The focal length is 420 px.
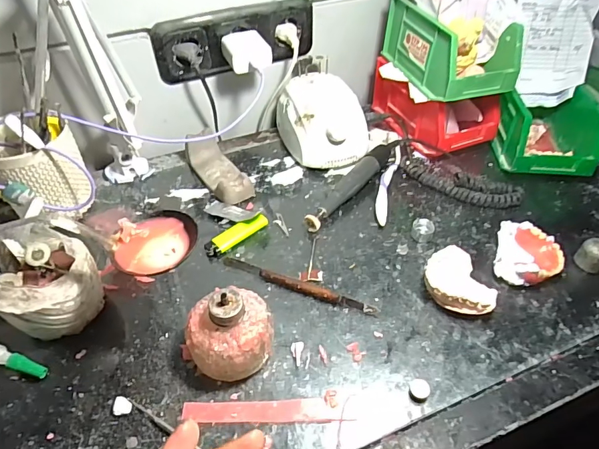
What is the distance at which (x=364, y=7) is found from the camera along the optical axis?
61.9 cm

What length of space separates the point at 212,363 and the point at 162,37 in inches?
15.60

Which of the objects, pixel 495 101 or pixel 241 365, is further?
pixel 495 101

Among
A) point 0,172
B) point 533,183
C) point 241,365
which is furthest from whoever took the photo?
point 533,183

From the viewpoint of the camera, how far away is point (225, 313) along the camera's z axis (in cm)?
34.2

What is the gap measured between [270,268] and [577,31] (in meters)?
0.51

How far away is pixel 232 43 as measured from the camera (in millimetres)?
534

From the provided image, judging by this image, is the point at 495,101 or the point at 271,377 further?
the point at 495,101

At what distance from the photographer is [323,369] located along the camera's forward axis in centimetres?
38.1

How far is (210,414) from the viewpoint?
35.2 cm

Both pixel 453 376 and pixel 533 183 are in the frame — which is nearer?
pixel 453 376

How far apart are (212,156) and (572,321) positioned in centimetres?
46.2

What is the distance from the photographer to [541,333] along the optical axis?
404mm

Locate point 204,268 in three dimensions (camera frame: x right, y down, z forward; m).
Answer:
(-0.105, 0.048, 0.463)

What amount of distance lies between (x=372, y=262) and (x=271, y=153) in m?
0.24

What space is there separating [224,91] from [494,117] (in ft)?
1.24

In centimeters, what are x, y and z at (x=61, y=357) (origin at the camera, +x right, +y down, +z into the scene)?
(-22.1, 12.3, 39.0)

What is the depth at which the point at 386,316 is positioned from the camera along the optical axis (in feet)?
1.37

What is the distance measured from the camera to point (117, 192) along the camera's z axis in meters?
0.55

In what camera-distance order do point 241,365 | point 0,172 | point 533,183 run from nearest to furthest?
1. point 241,365
2. point 0,172
3. point 533,183

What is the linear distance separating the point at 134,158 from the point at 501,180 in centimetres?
49.3

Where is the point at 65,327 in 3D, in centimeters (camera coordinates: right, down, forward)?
(-21.5, 9.4, 38.6)

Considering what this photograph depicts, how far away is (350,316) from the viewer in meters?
0.42
